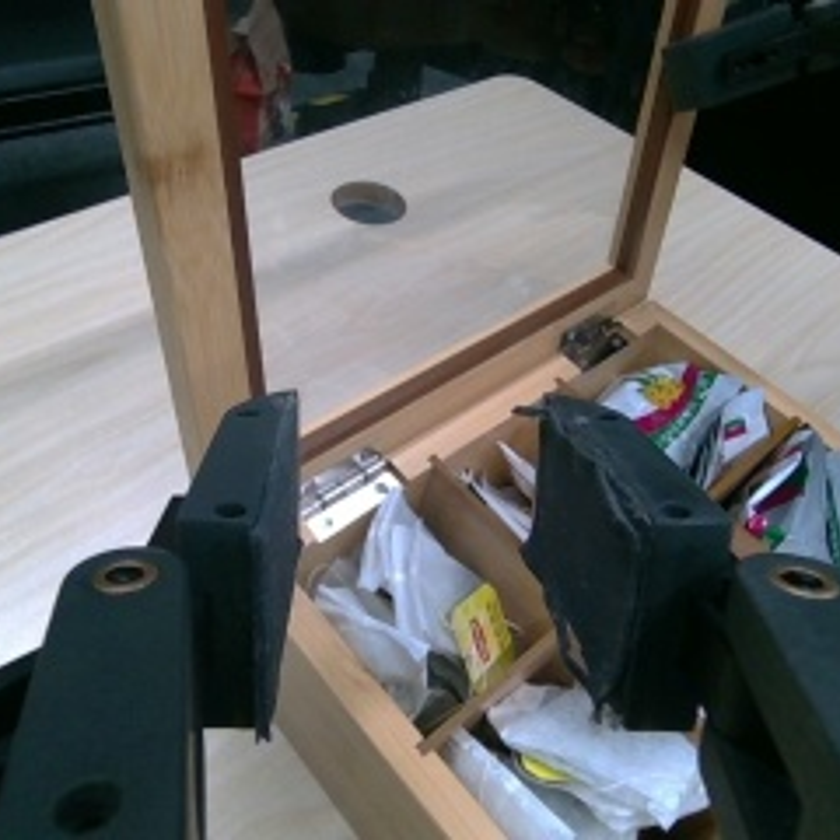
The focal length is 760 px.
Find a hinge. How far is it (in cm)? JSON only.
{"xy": [348, 488], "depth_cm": 25.3}
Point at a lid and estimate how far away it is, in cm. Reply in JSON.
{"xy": [453, 222], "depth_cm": 26.6}
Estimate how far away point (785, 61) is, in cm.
24.6
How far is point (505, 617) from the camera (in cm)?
25.3
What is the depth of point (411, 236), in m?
0.26
